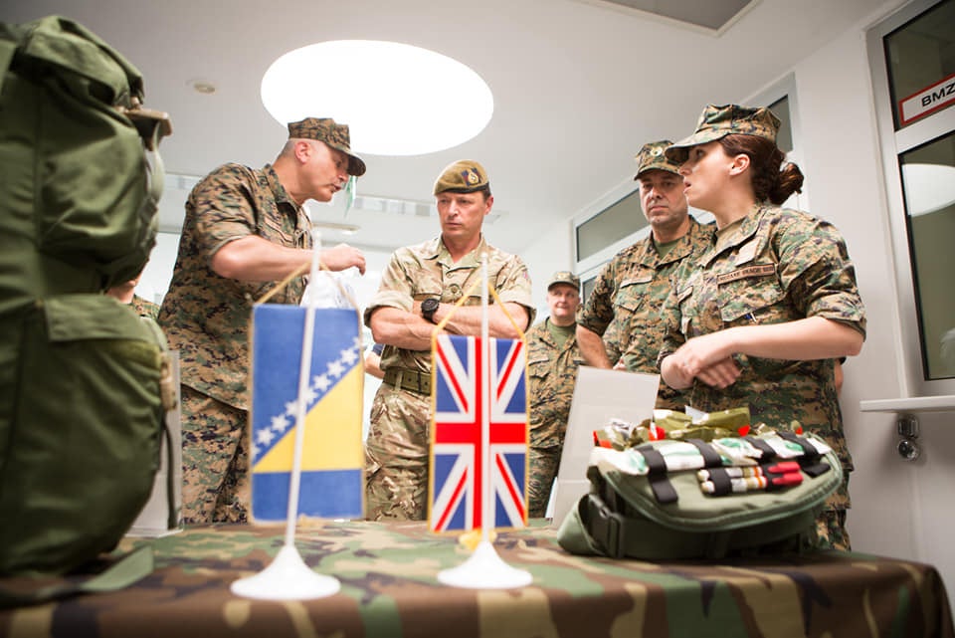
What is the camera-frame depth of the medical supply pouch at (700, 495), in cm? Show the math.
Edge pixels: (571, 510), (842, 486)
Actual span across the view ≈ 37.7 cm
Apparent span = sqrt((842 - 571)^2 + (510 - 486)^2) = 272 px
Focal length ≈ 610 px
Depth = focal length * actual span / apparent span = 610 * 37.7 / 272 = 84.5 cm
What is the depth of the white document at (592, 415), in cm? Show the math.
Edge pixels: (591, 367), (557, 528)
Actual span across the view ≈ 30.8 cm
Apparent span = sqrt((591 - 557)^2 + (528 - 367)^2) = 165 px
Depth = focal length * actual span / apparent span = 610 * 30.8 / 165 = 113.9 cm
